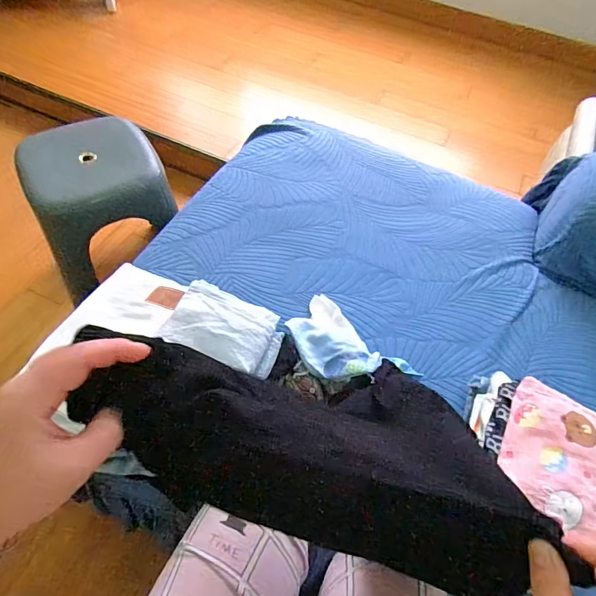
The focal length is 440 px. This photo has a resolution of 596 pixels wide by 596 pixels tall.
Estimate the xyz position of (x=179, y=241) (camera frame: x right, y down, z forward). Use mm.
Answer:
(-253, -120, 930)

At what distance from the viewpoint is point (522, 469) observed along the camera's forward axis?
1.867ft

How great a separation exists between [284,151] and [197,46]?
59.84 inches

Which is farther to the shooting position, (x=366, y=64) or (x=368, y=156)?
(x=366, y=64)

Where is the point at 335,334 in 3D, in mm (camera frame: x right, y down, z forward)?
(66, 63, 770)

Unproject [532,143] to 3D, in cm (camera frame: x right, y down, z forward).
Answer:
(120.4, -79.4, 224.7)

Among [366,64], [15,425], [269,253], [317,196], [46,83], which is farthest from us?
[366,64]

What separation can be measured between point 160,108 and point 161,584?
2.350 metres

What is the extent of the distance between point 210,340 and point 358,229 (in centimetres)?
54.1

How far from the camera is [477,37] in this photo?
2.140m

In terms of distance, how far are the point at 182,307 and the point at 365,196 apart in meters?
0.614

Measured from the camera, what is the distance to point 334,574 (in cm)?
58.3

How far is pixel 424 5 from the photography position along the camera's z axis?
2137mm

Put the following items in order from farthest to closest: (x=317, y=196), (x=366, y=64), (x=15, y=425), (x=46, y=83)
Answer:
(x=366, y=64)
(x=46, y=83)
(x=317, y=196)
(x=15, y=425)

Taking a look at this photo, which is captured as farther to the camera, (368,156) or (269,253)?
(368,156)

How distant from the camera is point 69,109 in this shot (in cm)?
220.1

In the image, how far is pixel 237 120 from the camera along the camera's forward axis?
2497 mm

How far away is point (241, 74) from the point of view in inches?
93.62

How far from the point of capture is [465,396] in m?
0.792

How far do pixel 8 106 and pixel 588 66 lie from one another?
2.632m

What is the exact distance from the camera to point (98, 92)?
2.180 metres

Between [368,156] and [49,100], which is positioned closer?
[368,156]

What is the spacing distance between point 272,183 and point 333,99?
5.516 feet
